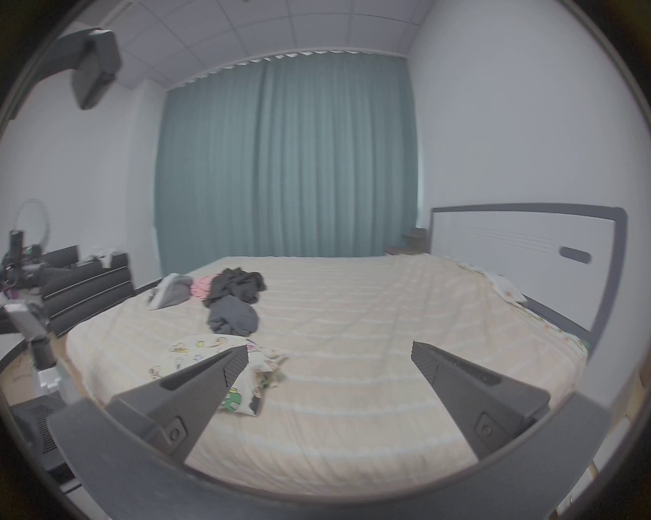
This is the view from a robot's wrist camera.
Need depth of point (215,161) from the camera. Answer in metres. 1.64
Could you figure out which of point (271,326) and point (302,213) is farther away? point (302,213)
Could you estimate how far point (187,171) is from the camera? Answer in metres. 1.66
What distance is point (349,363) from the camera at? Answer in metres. 0.37
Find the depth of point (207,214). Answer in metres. 1.78
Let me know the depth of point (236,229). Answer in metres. 1.82
